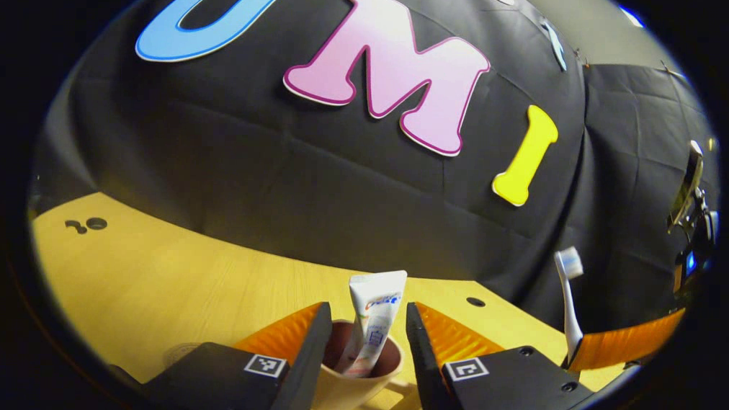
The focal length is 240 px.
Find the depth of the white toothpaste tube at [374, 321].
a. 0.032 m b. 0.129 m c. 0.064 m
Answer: b
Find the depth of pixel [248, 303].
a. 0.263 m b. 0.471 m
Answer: a
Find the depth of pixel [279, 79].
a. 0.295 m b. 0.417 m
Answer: a
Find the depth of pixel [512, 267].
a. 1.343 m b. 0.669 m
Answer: b
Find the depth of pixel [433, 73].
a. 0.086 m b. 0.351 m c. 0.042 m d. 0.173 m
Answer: b
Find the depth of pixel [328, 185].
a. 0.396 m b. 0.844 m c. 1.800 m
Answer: a
